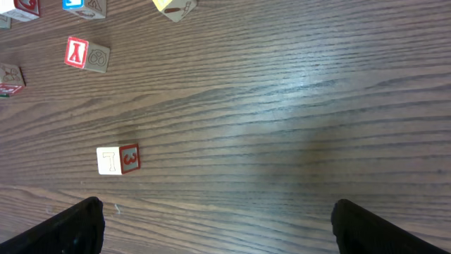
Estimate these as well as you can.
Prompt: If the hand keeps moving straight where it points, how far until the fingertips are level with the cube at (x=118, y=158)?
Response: 12.5 cm.

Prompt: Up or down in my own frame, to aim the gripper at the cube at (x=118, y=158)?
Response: Down.

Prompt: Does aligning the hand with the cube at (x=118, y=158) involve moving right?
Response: No.

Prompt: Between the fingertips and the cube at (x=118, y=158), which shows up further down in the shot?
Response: The fingertips.

